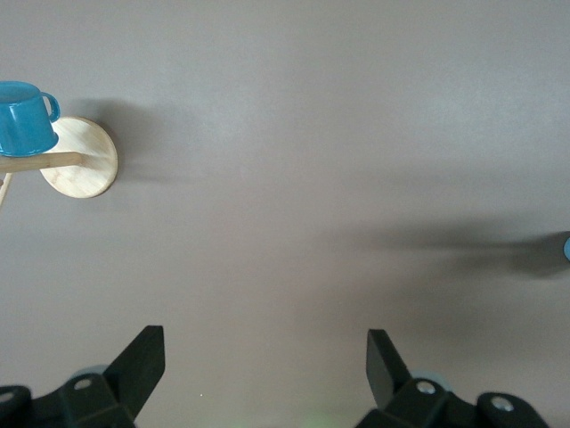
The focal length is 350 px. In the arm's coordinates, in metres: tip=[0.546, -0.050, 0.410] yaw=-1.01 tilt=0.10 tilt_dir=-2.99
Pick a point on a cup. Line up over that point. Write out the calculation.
Cup: at (27, 131)
Where the gripper would land: (291, 211)
Offset right in the picture ~ -0.314 m
Offset up in the picture ~ 0.126 m
Picture right, in the arm's axes = (cos(yaw), sin(yaw)) = (cos(-1.01), sin(-1.01)) = (0.532, -0.847)
Picture up, in the arm's axes = (-sin(yaw), cos(yaw)) = (0.847, 0.532)
Move = offset right * picture right + offset up * picture up = -0.314 * (0.532, -0.847) + 0.126 * (0.847, 0.532) = (-0.060, 0.333) m
Target = tip + move = (0.546, -0.050) + (-0.060, 0.333) = (0.486, 0.283) m
Length of the move = sqrt((-0.060)**2 + 0.333**2) = 0.338 m
Lined up before moving (within 0.02 m)? 0.338 >= 0.02, so no
